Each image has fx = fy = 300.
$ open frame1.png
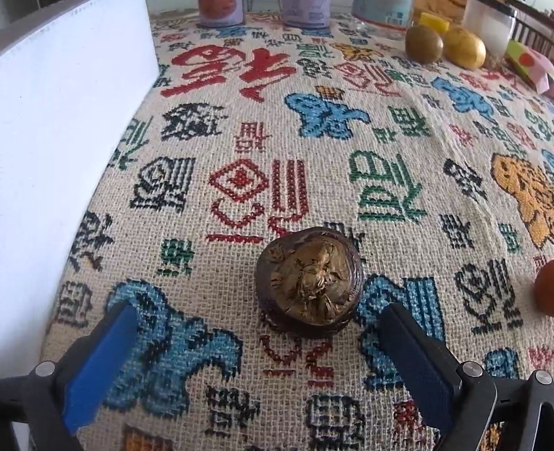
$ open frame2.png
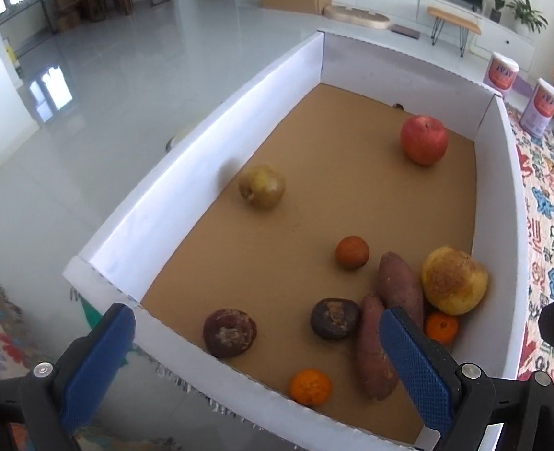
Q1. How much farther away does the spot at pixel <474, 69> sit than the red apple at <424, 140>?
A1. It's 56.0 inches farther away.

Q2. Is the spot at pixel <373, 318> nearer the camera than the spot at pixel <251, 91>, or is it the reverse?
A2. It looks like the spot at pixel <373, 318> is nearer.

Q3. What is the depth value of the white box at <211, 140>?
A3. About 10.3 inches from the camera.

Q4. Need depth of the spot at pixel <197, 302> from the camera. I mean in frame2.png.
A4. 10.2 inches from the camera.

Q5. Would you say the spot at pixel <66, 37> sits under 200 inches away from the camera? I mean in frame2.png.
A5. Yes.

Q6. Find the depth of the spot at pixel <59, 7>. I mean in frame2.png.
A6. The camera is 101.7 inches from the spot at pixel <59, 7>.

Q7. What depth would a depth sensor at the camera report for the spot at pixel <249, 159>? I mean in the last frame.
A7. 14.0 inches or so.

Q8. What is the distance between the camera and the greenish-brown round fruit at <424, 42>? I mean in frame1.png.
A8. Somewhere near 10.0 inches.

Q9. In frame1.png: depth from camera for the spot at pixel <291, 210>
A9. The depth is 5.7 inches.

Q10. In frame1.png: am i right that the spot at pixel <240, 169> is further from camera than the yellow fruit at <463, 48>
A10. No.

